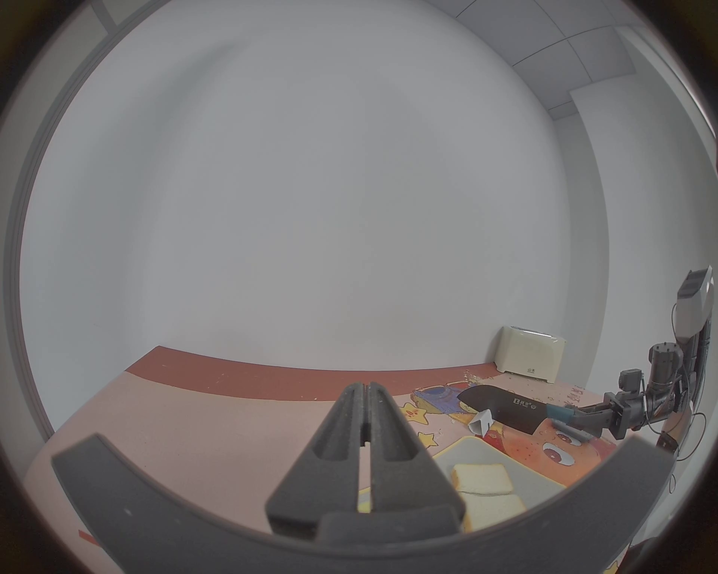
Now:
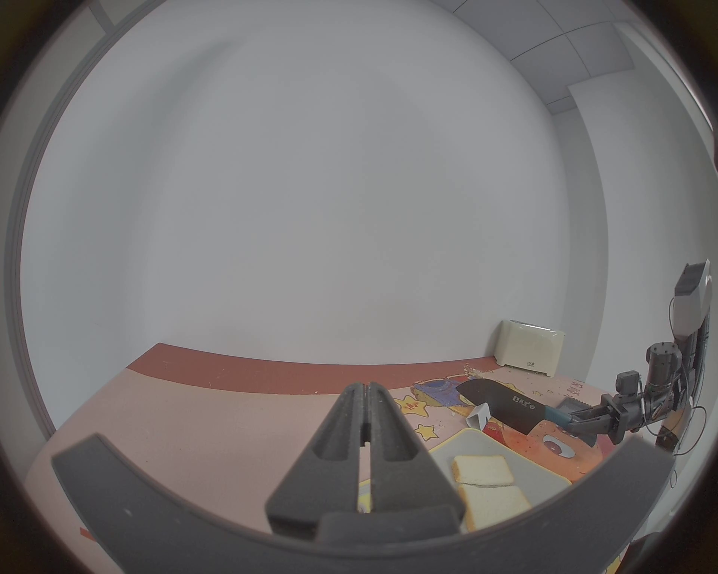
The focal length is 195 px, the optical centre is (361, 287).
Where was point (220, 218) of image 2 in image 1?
[221, 222]
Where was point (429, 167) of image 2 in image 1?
[431, 173]
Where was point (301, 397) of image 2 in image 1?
[300, 403]
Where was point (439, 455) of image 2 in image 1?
[439, 463]
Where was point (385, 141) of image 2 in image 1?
[387, 146]
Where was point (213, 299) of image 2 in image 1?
[213, 303]
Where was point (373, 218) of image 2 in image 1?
[375, 224]
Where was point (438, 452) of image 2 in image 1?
[437, 459]
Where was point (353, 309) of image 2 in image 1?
[354, 315]
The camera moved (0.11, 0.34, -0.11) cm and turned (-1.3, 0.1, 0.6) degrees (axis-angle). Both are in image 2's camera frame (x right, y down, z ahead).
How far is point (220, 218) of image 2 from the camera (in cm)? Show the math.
In image 1: (221, 222)
Lens distortion: too large to triangulate
Depth by eye ≈ 31.4 cm
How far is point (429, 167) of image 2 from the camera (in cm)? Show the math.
In image 1: (431, 173)
Lens distortion: too large to triangulate
Depth by eye ≈ 47.5 cm
